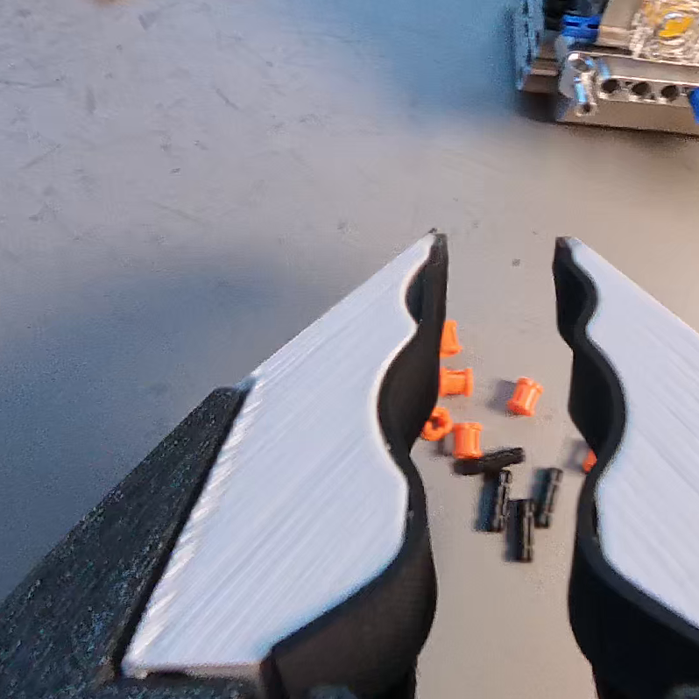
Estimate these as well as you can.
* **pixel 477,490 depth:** 177 millimeters.
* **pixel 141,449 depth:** 178 millimeters.
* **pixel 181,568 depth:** 78 millimeters.
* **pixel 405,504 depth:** 80 millimeters.
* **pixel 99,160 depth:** 193 millimeters.
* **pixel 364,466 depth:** 86 millimeters.
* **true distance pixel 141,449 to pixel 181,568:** 103 millimeters.
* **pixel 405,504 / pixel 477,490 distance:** 103 millimeters.
